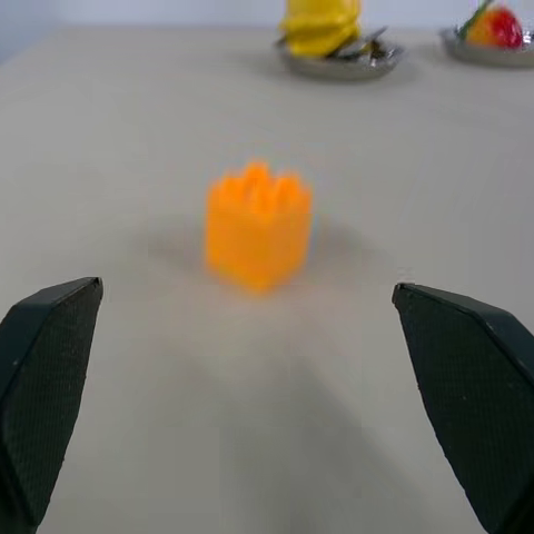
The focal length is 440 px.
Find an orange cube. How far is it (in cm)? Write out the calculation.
Location: (258, 226)
Opposite edges: (205, 225), (311, 230)
Size in the image = √((311 - 205)² + (230 - 225)²) = 106 px
Real size ≈ 4.9 cm
Depth = focal length · real size / size in the image = 440 · 4.9 / 106 = 20.3 cm
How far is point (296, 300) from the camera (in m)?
0.19
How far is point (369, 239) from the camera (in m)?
0.23
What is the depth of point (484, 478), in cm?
6.9
